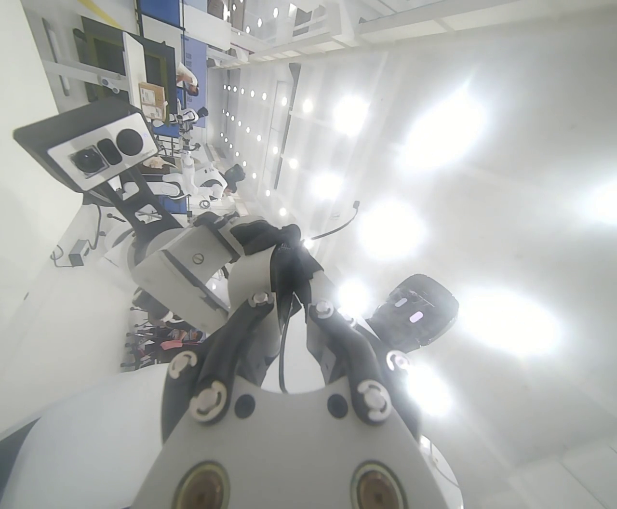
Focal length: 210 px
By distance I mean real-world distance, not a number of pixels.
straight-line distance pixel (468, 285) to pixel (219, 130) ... 7.37 m
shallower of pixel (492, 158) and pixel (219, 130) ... pixel (492, 158)
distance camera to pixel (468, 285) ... 2.95 m
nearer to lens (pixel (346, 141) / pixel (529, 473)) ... pixel (529, 473)
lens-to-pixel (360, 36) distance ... 3.92 m
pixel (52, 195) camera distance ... 0.44 m
